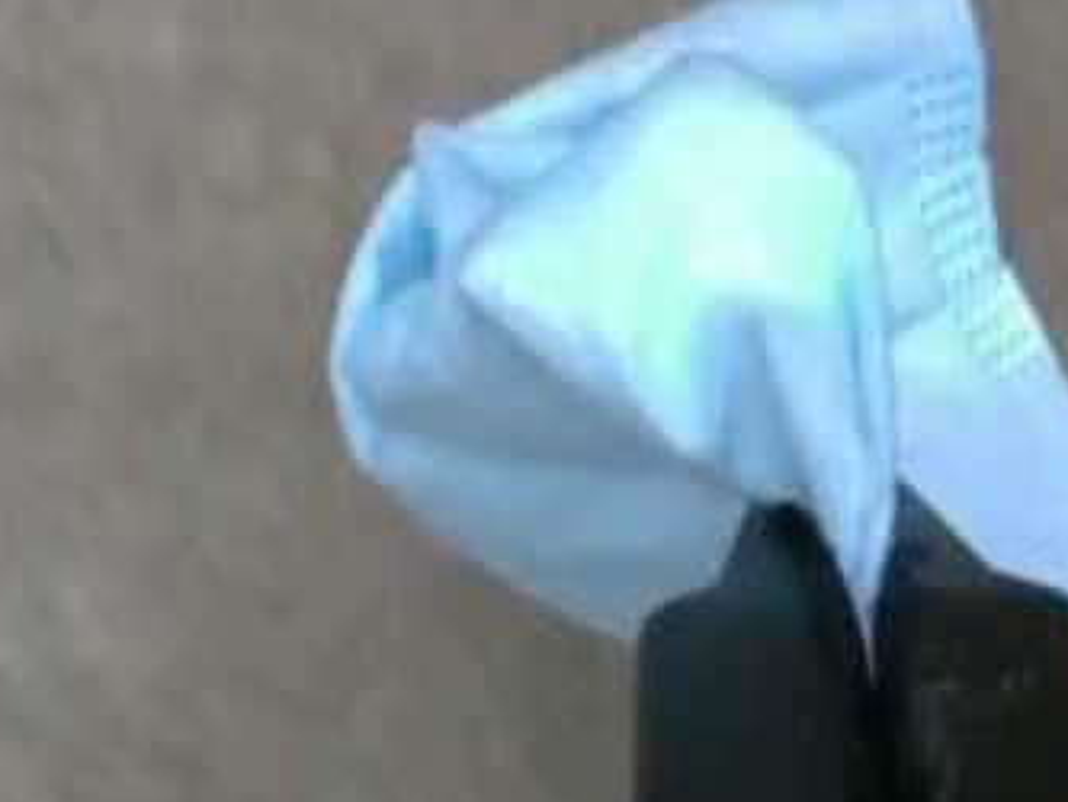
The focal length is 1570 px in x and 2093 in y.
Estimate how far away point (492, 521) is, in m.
0.143
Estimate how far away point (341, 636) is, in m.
0.185
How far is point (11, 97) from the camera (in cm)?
19.0
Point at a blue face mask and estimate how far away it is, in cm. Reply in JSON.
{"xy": [694, 283], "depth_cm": 12.6}
